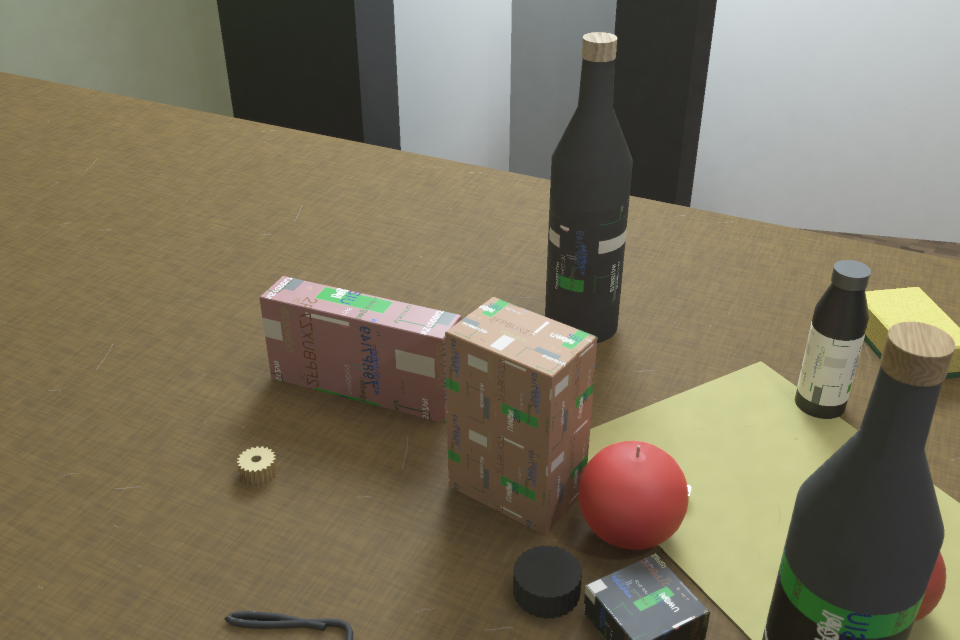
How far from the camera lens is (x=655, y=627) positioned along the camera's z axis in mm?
664

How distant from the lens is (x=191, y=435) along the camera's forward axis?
877 millimetres

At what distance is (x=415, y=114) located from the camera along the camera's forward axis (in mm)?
3132

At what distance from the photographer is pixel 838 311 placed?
32.84 inches

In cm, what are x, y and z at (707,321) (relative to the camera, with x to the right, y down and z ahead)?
(23.8, 0.2, 102.9)

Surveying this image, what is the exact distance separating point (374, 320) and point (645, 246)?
16.75 inches

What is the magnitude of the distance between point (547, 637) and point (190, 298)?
0.577 m

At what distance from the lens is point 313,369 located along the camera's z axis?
91.8 cm

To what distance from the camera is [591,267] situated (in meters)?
0.944

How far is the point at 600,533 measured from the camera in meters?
0.737

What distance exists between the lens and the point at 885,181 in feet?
9.666

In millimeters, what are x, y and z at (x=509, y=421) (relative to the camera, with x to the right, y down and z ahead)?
(22, 76, 737)

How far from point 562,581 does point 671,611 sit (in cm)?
8.0

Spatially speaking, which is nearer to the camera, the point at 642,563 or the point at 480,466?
the point at 642,563

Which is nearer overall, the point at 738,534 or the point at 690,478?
the point at 738,534

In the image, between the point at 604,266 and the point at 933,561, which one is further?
the point at 604,266

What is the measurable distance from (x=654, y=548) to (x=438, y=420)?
9.11 inches
